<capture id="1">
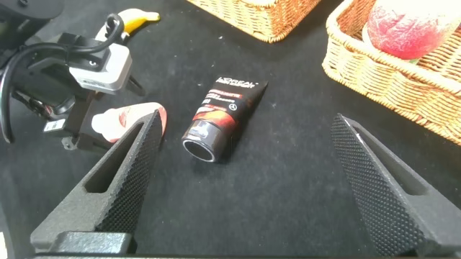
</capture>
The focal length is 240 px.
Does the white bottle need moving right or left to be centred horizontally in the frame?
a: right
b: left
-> a
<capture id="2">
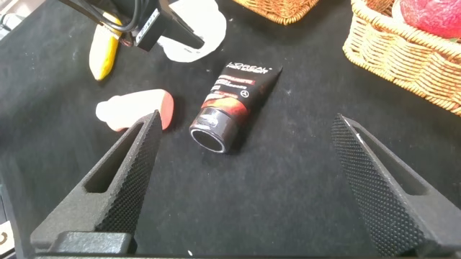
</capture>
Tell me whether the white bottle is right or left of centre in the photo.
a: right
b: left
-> b
